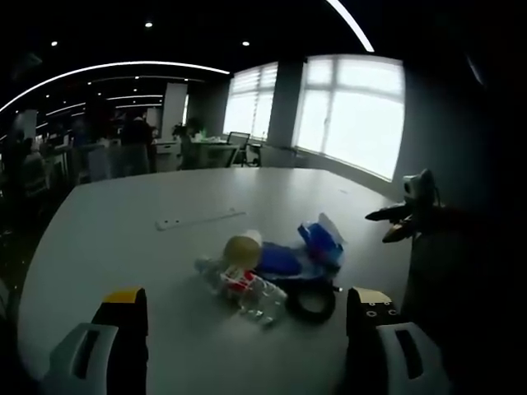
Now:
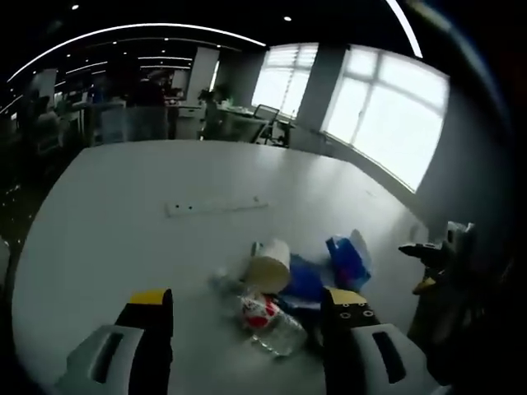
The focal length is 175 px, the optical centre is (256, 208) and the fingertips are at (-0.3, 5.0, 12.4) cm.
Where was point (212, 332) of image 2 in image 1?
[202, 308]
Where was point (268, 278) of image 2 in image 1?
[244, 258]
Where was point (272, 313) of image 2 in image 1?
[251, 278]
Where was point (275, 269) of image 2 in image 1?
[249, 245]
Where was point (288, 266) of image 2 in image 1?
[260, 244]
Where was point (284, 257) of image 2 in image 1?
[256, 238]
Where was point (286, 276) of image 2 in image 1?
[259, 249]
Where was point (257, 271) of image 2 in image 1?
[234, 250]
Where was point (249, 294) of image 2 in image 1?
[228, 268]
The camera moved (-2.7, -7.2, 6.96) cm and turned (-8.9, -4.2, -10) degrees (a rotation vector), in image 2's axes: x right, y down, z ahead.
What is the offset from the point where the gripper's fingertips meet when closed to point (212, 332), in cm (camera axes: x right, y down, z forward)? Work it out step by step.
In image 1: (202, 308)
Lens distortion: too large to triangulate
Estimated depth ~ 20.9 cm
Right of the camera ~ -6.6 cm
Down from the camera ~ 18.9 cm
From the fingertips = (right, down, depth) - fingertips = (-6.6, 18.9, 20.9) - (-0.3, 5.0, 12.4) = (-6.3, 13.9, 8.5) cm
Between the fingers? no
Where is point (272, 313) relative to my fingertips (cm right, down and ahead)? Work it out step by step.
In image 1: (251, 278)
Lens distortion: too large to triangulate
Estimated depth ~ 21.3 cm
Right of the camera ~ 2.4 cm
Down from the camera ~ 14.8 cm
From the fingertips = (right, down, depth) - fingertips = (2.4, 14.8, 21.3) - (-0.3, 5.0, 12.4) = (2.7, 9.8, 8.9) cm
Between the fingers? no
